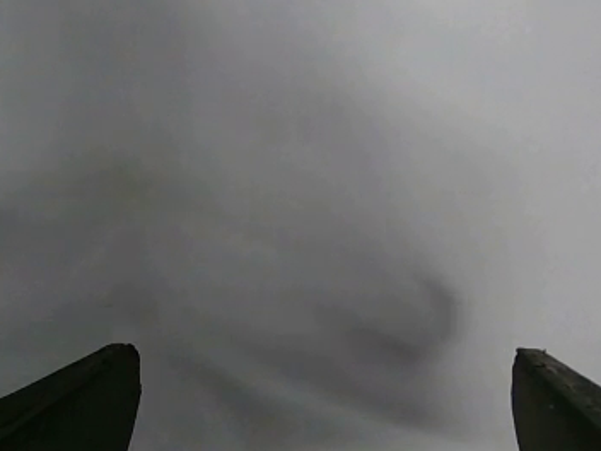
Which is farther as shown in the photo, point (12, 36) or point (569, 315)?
point (569, 315)

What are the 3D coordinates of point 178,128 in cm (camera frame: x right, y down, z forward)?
(-2.5, -2.0, 14.4)

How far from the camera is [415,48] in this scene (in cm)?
14.4

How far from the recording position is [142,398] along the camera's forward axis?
0.17 metres

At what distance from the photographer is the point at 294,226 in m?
0.15

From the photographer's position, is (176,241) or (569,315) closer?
(176,241)

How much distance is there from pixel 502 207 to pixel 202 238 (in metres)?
0.07

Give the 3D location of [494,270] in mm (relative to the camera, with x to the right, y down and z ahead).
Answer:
(49, 12, 168)

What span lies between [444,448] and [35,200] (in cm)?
12.7

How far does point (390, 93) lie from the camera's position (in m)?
0.15

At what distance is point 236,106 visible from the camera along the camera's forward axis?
0.471 ft

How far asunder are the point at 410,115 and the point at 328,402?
3.05 inches

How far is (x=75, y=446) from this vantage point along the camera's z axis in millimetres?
117

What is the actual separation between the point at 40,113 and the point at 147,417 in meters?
0.08

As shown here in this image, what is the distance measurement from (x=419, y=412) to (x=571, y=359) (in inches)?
1.81

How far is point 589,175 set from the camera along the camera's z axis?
162mm

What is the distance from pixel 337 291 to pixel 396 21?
0.06 metres

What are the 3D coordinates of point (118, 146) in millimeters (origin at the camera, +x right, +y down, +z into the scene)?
(-37, -16, 143)

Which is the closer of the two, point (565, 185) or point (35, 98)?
point (35, 98)

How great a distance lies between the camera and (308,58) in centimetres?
14.2

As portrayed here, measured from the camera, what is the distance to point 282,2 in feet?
0.45
